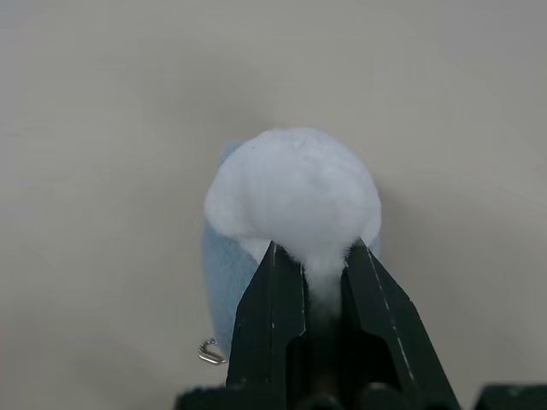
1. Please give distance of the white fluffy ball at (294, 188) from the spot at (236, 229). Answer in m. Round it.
Roughly 0.02 m.
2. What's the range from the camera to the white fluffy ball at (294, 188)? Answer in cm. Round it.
Roughly 7 cm.
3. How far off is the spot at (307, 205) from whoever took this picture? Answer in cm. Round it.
Approximately 7 cm.
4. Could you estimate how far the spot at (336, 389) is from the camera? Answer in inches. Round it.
It's about 3 in away.
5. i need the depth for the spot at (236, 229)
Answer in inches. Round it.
Around 4 in.
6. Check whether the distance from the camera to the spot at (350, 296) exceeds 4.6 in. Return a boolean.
false
